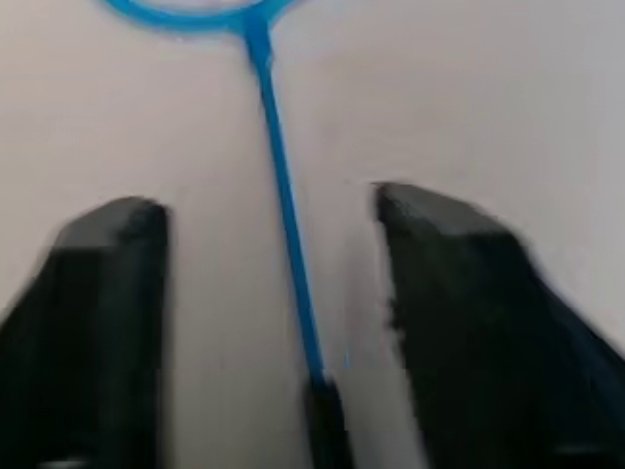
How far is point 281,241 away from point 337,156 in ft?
0.062

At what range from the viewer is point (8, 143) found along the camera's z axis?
0.480ft

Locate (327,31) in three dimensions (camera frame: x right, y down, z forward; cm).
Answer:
(0.3, -4.0, 14.7)

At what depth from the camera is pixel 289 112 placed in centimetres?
13.9

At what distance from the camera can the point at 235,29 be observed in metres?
0.148

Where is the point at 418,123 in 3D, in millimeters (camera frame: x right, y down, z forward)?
(18, -20, 134)

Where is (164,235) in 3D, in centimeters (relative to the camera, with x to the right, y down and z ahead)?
(-1.8, 0.0, 9.1)

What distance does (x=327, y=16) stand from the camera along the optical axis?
14.9 cm

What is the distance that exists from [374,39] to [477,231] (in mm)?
74

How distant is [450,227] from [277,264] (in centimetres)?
4.5

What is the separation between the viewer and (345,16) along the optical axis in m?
0.148

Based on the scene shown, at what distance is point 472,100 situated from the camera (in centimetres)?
13.5

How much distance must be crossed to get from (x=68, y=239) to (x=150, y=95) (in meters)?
0.075

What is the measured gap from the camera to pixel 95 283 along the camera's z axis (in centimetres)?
7.1

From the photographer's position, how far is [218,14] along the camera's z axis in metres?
0.149

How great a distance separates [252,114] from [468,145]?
0.039 meters

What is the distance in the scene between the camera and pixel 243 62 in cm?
14.6
